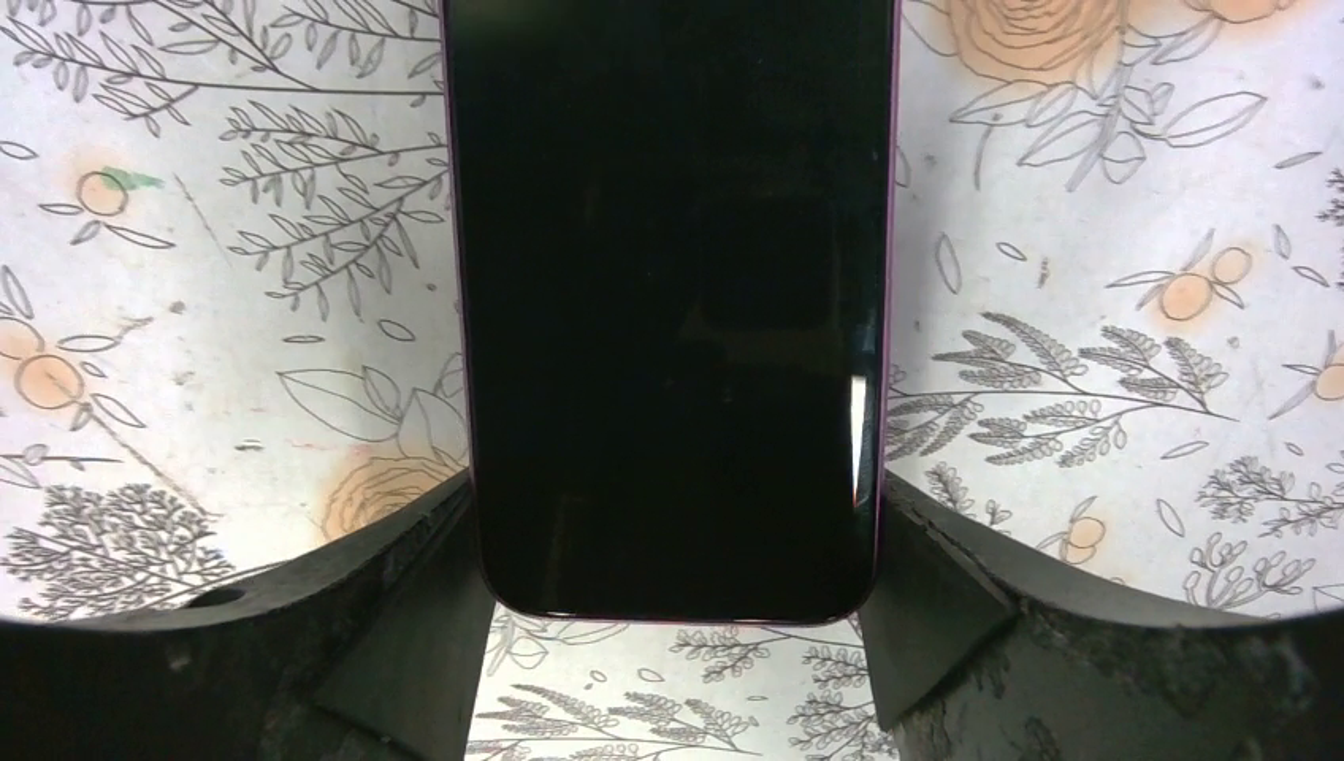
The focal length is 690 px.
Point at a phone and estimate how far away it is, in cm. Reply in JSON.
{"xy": [674, 122], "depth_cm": 9.7}
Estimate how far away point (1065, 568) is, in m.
0.084
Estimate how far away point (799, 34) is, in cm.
9.5
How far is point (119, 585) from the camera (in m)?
0.155
